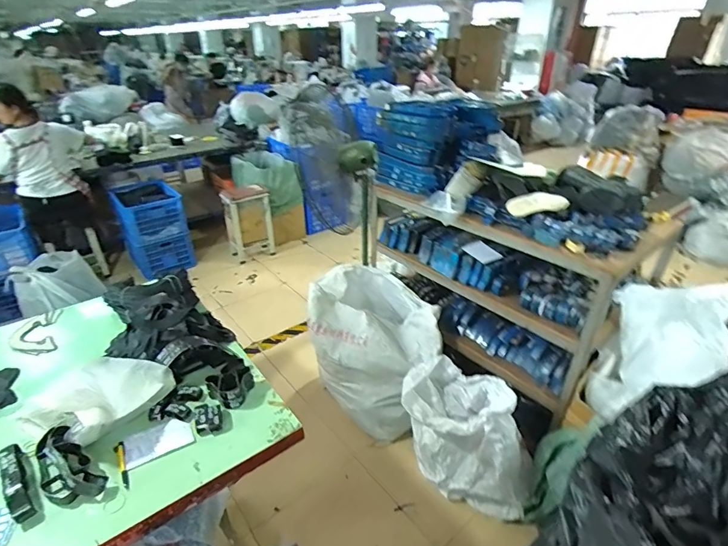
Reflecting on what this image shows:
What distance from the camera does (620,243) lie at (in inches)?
51.19

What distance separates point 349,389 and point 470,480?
0.614 m

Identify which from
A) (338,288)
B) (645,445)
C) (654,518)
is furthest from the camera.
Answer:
(338,288)

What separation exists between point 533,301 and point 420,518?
0.929m

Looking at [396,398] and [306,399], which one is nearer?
[396,398]

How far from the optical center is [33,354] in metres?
1.187

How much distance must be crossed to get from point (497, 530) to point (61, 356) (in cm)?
161.5

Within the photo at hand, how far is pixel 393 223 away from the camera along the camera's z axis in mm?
2014

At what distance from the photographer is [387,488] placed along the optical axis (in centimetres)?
164.0

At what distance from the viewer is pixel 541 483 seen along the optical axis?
1.457 meters

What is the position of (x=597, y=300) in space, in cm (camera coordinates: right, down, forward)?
(73.0, 8.7, 127.0)

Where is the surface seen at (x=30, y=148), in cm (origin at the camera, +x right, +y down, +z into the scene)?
(-157.2, -58.7, 190.3)

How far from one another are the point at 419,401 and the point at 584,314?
0.705 meters

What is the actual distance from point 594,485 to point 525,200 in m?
0.950

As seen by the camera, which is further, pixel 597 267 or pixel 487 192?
pixel 487 192

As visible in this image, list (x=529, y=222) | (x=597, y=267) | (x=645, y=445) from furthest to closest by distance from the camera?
(x=529, y=222)
(x=597, y=267)
(x=645, y=445)

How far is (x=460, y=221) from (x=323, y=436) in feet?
3.718

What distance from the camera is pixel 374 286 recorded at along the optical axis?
2017 millimetres

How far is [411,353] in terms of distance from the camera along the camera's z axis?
1.784m

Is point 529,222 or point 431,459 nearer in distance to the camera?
point 529,222

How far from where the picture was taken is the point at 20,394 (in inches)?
41.40

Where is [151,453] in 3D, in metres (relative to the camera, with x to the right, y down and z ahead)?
(-0.503, 0.426, 0.952)

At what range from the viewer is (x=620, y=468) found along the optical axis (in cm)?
80.3
